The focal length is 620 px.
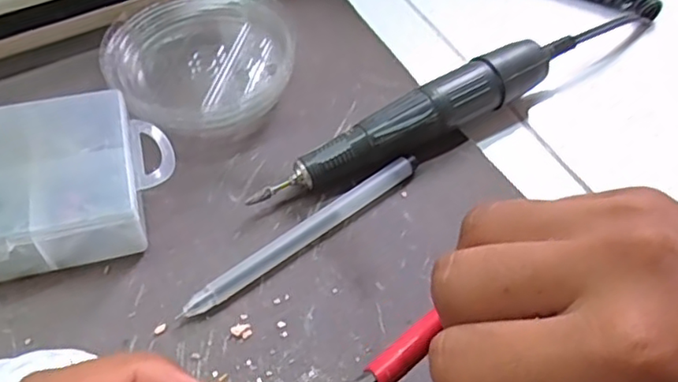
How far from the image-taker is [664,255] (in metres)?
0.15

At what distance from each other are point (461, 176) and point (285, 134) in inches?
3.56

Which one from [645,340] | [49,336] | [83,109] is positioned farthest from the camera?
[83,109]

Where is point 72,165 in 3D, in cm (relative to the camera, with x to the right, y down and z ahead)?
(-11.2, -1.1, 25.9)

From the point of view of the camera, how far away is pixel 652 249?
151 millimetres

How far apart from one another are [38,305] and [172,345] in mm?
59

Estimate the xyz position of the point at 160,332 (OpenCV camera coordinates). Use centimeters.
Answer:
(-7.2, 5.7, 24.8)

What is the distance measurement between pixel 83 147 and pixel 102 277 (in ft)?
0.18

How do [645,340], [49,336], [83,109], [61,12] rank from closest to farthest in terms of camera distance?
[645,340], [49,336], [83,109], [61,12]

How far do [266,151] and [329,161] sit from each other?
0.134 feet

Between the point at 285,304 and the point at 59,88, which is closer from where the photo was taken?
the point at 285,304

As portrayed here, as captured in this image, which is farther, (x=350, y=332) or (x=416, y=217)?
(x=416, y=217)

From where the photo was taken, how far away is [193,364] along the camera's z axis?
0.24 meters

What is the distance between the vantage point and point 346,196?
0.29 m

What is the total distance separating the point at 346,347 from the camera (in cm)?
25.0

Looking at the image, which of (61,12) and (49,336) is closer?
(49,336)

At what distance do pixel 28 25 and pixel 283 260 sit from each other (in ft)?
0.57

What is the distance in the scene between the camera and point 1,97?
31.6 cm

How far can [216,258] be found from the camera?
269mm

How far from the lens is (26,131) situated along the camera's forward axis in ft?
0.88

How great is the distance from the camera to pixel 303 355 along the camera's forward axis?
0.25 metres

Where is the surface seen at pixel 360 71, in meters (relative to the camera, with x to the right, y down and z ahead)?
(0.012, -0.066, 0.339)

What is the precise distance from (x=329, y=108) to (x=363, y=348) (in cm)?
13.2
